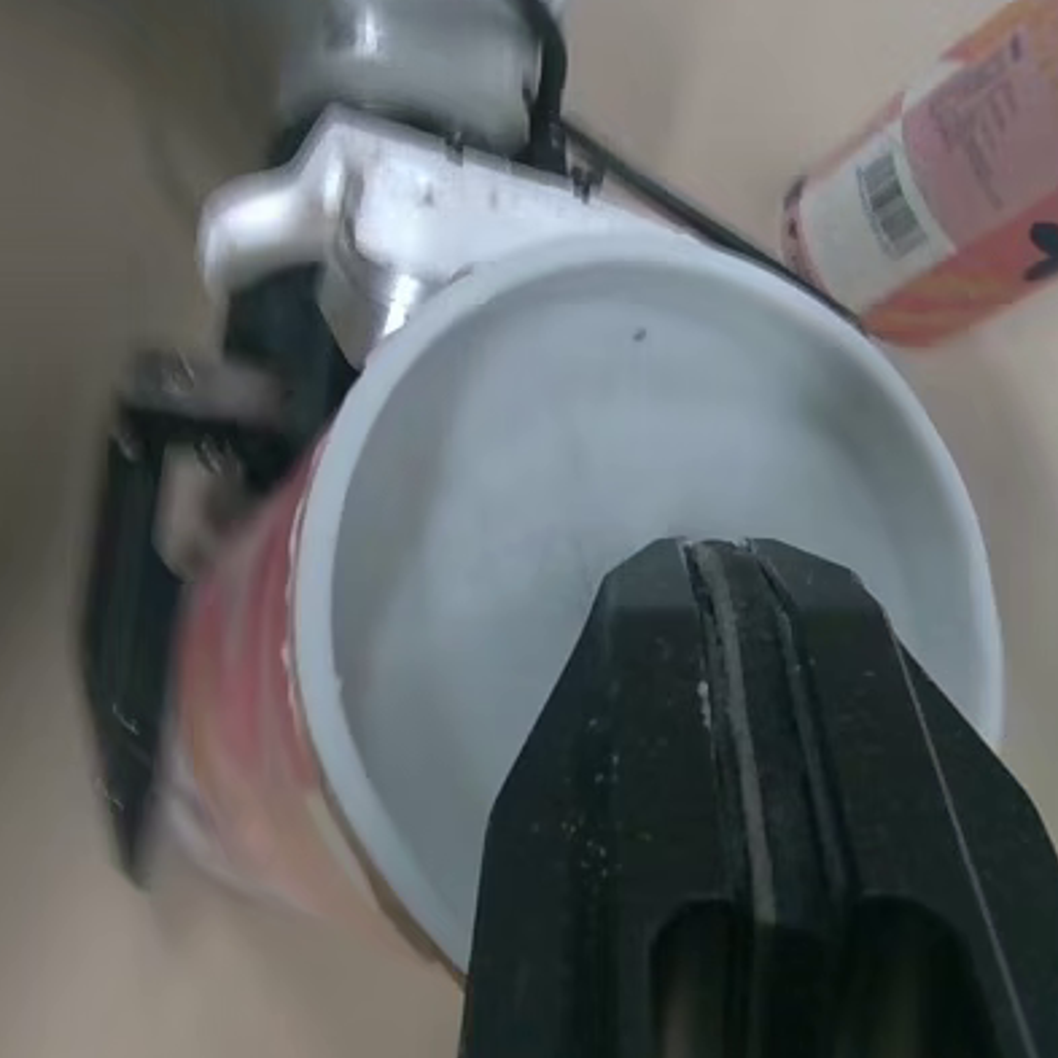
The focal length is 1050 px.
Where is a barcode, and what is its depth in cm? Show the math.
Location: (897, 222)
Opposite edges: (871, 162), (909, 252)
Apparent size = sqrt((909 - 871)^2 + (252 - 162)^2) = 98 px
Actual size: about 2.6 cm
Depth = focal length * actual size / apparent size = 1050 * 2.6 / 98 = 27.9 cm
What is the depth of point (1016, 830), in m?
0.062
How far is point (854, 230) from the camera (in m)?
0.279
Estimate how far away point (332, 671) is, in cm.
8.2
